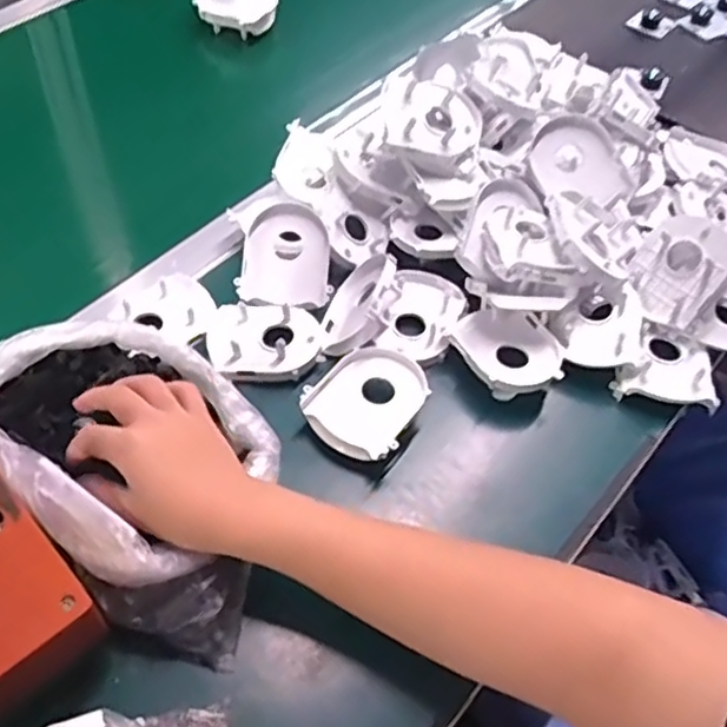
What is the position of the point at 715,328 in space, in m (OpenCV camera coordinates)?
(0.256, -0.025, 0.571)

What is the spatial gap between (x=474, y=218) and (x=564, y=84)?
203 mm

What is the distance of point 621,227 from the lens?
606 millimetres

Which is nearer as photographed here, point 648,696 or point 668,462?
point 648,696

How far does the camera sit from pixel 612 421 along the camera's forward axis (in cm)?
54.5

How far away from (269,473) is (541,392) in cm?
21.0

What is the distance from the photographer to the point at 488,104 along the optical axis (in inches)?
24.87

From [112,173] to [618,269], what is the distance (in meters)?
0.763

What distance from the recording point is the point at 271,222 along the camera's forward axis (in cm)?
58.1

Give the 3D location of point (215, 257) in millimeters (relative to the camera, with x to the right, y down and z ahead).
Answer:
(-127, -90, 636)

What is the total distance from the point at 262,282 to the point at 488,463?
0.217 meters

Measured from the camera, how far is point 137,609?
40.7cm

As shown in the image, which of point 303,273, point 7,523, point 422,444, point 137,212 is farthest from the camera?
point 137,212

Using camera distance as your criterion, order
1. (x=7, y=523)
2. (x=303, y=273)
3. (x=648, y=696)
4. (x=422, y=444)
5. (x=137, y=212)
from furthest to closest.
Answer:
(x=137, y=212) > (x=303, y=273) > (x=422, y=444) > (x=7, y=523) > (x=648, y=696)

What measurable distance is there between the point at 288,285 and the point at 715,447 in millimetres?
474

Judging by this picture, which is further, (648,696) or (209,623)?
(209,623)

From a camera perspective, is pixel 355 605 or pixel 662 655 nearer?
pixel 662 655

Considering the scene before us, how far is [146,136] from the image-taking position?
1.000m

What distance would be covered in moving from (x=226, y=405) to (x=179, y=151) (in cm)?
61.1

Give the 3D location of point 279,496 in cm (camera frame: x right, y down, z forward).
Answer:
(-4.8, 7.6, 42.4)

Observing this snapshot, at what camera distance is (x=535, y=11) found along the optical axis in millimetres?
1026

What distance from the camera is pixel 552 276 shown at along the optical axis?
0.546 meters

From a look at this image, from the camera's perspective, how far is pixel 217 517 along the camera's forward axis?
0.416 m
